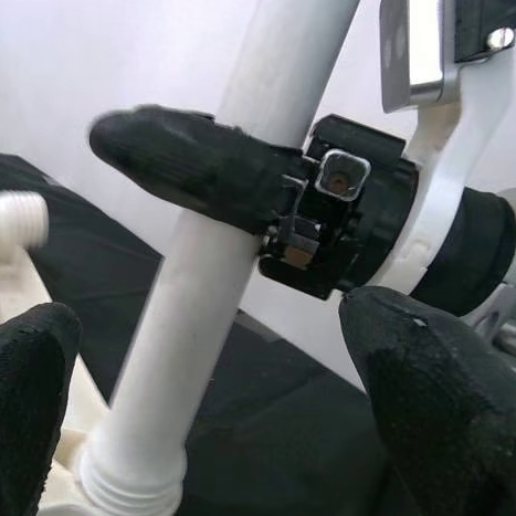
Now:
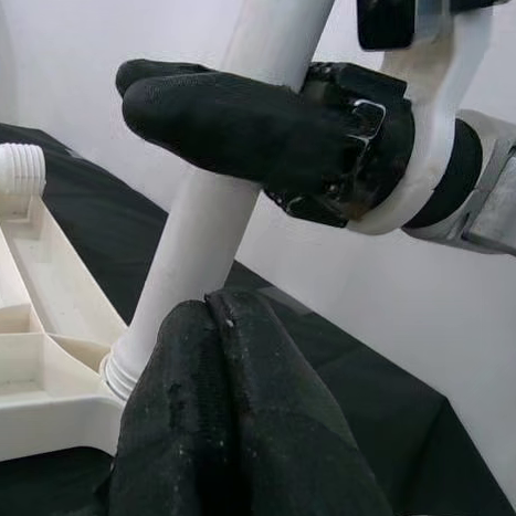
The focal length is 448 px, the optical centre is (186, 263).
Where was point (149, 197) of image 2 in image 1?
[124, 224]
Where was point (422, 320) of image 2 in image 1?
hidden
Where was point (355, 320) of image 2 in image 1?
[322, 347]
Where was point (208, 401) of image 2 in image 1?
on the gripper
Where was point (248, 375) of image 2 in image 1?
on the gripper
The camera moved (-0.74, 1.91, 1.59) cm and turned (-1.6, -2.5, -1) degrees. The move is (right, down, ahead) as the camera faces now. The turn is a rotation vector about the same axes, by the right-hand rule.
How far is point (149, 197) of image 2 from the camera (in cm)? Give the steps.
In image 1: (124, 224)
Lens distortion: small
With the camera's turn undone = (124, 224) rotated by (1.6, 2.5, 1) degrees = (144, 211)
Parallax in y = 211 − 197 = 14 px
Pixels from centre = 211 − 263 = -52 px
Depth = (focal length × move down − pixels from centre × move ahead) / parallax = (448 × 1.91 − (-52) × 1.59) / 14 = (855.68 − (-82.68)) / 14 = 938.36 / 14 = 67.0 cm
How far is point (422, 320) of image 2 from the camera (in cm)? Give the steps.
In image 1: hidden, so can't triangulate
Estimated depth ≈ 39.7 cm
